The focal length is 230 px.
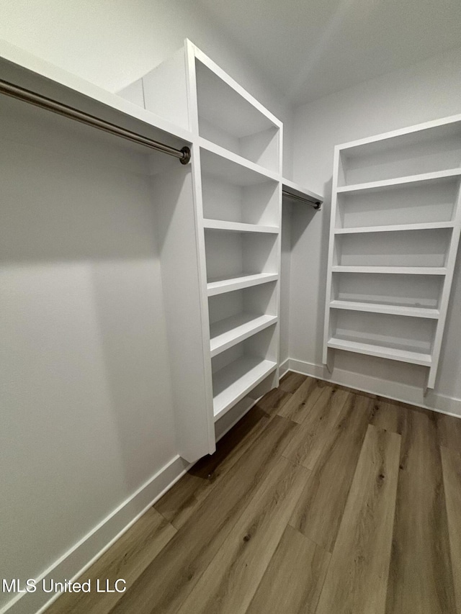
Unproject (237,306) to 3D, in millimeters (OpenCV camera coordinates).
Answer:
(53, -6, 1820)

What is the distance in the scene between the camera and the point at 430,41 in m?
1.52

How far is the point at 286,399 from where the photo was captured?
2.19 meters

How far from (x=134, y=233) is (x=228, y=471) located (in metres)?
1.51

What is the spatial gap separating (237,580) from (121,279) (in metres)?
1.39

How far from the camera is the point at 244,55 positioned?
161 centimetres

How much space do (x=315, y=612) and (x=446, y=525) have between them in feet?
2.64

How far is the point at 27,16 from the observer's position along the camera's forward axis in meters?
0.75

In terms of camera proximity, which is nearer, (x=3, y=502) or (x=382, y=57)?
(x=3, y=502)

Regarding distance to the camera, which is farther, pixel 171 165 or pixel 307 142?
pixel 307 142

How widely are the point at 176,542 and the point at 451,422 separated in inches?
84.9

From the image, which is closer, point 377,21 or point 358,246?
point 377,21

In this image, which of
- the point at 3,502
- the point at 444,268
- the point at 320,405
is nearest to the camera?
the point at 3,502

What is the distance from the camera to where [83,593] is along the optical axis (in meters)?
0.98

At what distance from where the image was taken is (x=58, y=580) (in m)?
0.96

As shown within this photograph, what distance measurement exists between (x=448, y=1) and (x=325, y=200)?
3.89 feet

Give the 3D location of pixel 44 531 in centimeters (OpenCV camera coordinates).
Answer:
(-72, 87, 91)

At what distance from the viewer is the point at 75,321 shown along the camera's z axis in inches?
36.9

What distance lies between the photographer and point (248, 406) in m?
2.02

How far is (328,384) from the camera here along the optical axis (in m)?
2.42

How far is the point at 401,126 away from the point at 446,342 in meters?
1.73

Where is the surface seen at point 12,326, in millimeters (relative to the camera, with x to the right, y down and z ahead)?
(-730, 65, 786)

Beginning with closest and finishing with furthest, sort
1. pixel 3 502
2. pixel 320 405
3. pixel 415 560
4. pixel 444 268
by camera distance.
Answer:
pixel 3 502 < pixel 415 560 < pixel 444 268 < pixel 320 405
